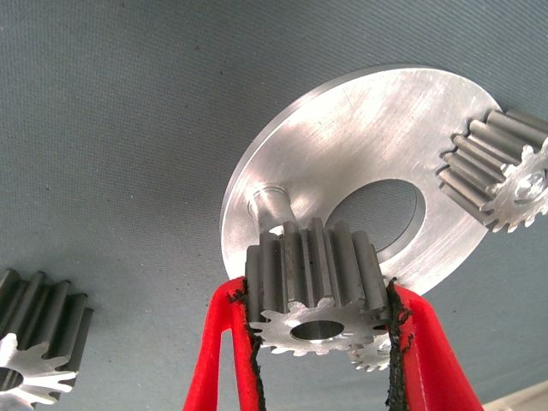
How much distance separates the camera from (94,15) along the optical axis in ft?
0.297

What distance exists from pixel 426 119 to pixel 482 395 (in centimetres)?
35.0

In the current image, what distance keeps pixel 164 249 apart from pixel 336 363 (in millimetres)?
155

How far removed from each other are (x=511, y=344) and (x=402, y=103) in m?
0.278

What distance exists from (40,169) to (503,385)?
43.3cm

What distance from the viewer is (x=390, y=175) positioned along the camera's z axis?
0.449ft

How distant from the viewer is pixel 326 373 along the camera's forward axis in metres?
0.237

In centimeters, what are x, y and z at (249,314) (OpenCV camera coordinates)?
(-0.8, 2.7, 8.6)

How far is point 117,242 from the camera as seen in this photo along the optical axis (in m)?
0.133

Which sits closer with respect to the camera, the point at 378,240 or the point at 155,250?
the point at 155,250

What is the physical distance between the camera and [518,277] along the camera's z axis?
0.226 meters

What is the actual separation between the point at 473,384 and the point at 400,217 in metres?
0.263

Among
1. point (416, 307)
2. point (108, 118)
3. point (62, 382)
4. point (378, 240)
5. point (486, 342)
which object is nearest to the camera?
point (416, 307)

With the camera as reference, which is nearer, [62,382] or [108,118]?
[108,118]

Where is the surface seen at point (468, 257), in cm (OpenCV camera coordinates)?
(11.2, 2.8, 19.7)

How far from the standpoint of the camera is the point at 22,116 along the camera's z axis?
0.100 meters

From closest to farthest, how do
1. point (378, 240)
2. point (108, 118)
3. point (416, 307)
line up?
point (416, 307) < point (108, 118) < point (378, 240)

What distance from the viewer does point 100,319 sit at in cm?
15.4

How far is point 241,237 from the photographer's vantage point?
13.8 centimetres

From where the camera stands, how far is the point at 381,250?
17.3cm

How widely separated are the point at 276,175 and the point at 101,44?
6.8 cm

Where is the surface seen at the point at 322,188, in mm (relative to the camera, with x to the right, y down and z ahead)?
(17, -8, 133)
